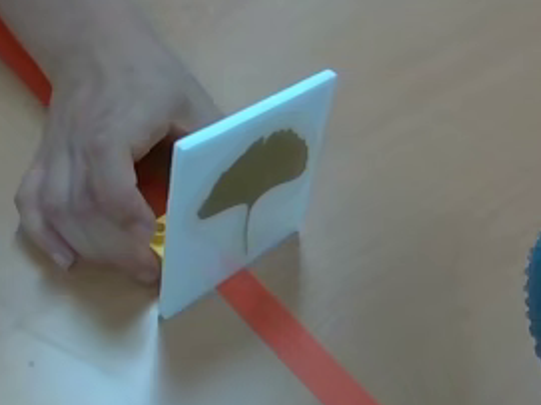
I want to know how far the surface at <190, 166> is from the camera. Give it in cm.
About 29.3 centimetres
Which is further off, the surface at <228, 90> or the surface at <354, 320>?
The surface at <228, 90>
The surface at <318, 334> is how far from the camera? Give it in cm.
About 35.9 centimetres
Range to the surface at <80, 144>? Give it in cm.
About 35.5 centimetres
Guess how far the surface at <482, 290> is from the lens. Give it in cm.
About 38.9 centimetres
